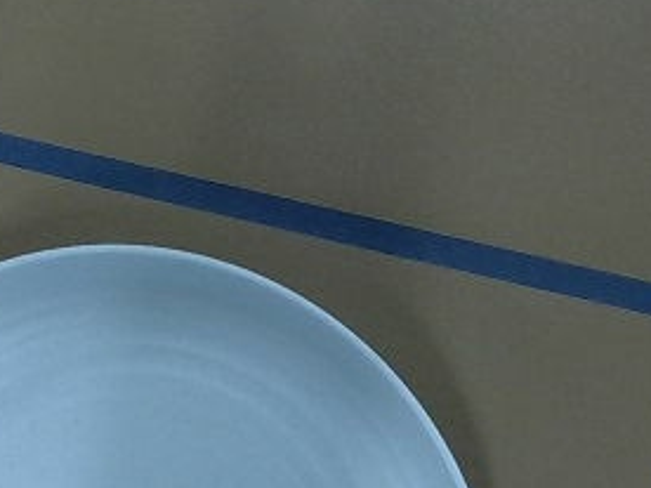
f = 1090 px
Query: Estimate how far from the lens pixel (307, 109) is. Answer in centimeters.
Result: 35.0 cm
Query: Estimate how far from the lens pixel (534, 364) is. Answer in centimeters.
Result: 34.4 cm
Query: Estimate how far from the lens pixel (206, 286) is. Answer in centimeters.
Result: 32.9 cm
Query: Estimate how far from the lens pixel (595, 472) is. Answer in centimeters.
Result: 34.1 cm
Query: Estimate how far from the lens pixel (498, 111) is. Answer in centimeters.
Result: 34.7 cm
Query: Estimate how far from the lens pixel (272, 295) is. Answer in centimeters.
Result: 32.5 cm
Query: Can you tell if pixel (465, 43) is more than 20 cm away from the camera?
Result: yes
